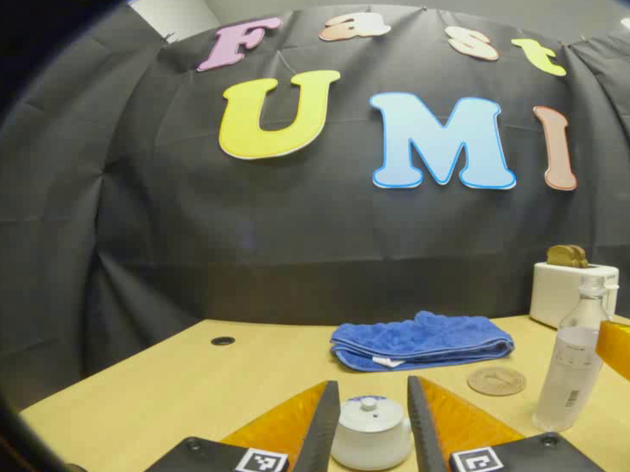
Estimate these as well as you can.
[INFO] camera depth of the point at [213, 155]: 743 millimeters
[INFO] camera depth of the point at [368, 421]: 185 millimeters
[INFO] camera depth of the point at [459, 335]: 439 millimeters
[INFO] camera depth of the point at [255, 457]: 59 millimeters
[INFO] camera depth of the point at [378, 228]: 660 millimeters
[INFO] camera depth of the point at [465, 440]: 58 millimeters
